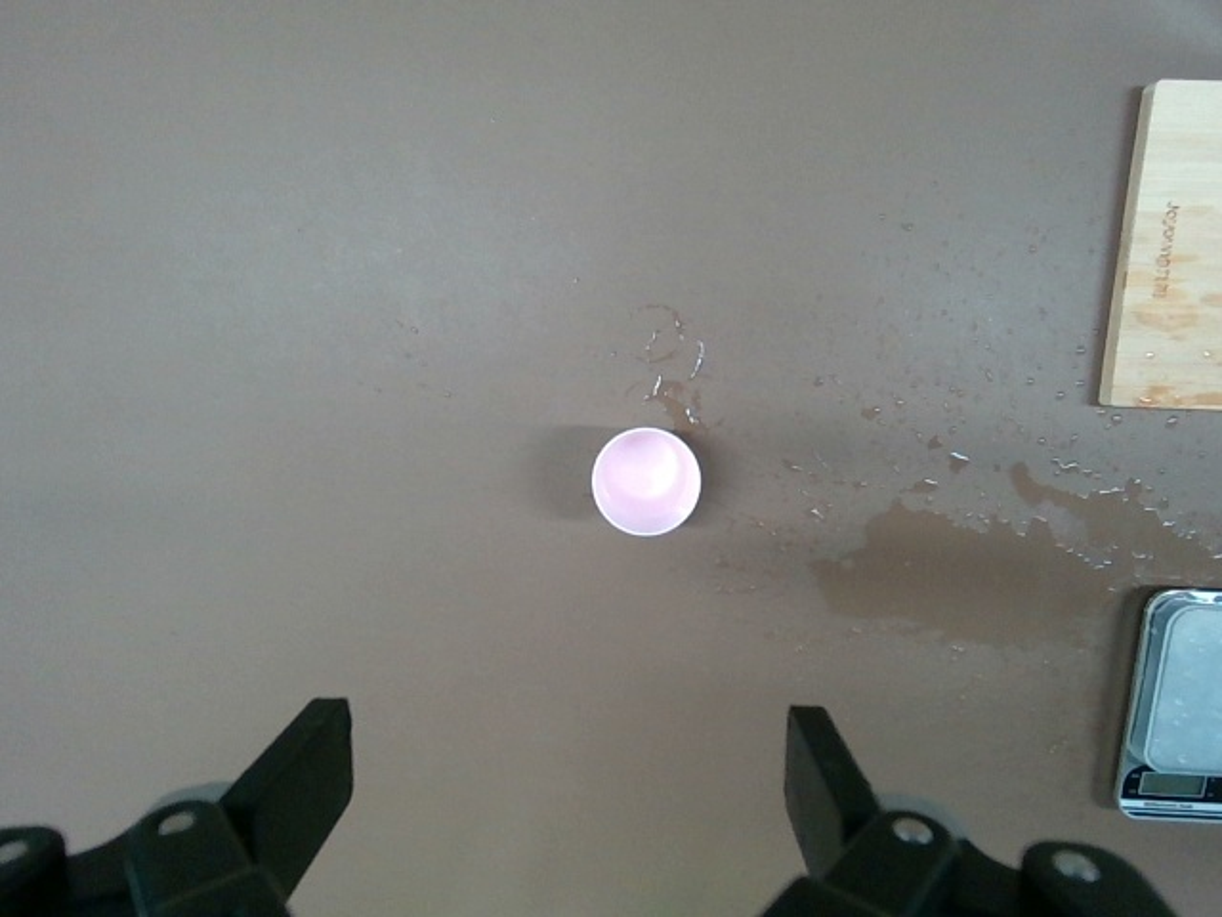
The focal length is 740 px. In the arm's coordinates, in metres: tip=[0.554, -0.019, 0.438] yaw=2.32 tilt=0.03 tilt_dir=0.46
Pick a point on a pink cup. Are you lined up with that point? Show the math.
Pink cup: at (646, 472)
Where the gripper would land: (609, 484)
Gap right in the picture ≈ 0.028 m
Gap up in the picture ≈ 0.005 m
Picture right, in the arm's axes = (cos(yaw), sin(yaw)) = (cos(2.32), sin(2.32)) = (-0.681, 0.732)
Picture up, in the arm's axes = (-sin(yaw), cos(yaw)) = (-0.732, -0.681)
Move = gap right × picture right + gap up × picture up = 0.028 × (-0.681, 0.732) + 0.005 × (-0.732, -0.681) = (-0.023, 0.017) m
Goal = tip + move = (0.554, -0.019) + (-0.023, 0.017) = (0.531, -0.002) m
Length of the move = √((-0.023)² + 0.017²) = 0.029 m
Lined up (within 0.02 m)? 0.029 ≥ 0.02, so no
